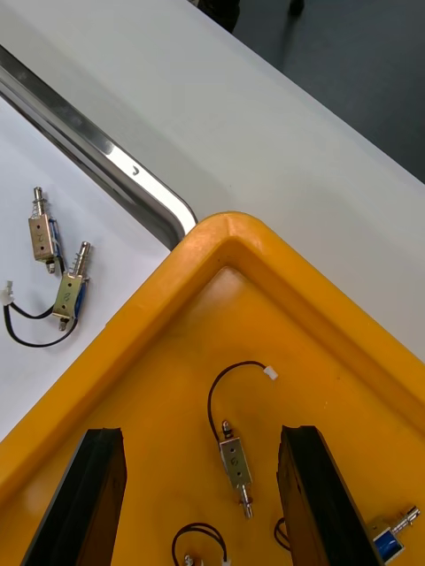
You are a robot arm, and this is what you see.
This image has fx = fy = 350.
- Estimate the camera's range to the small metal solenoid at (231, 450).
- 9 in
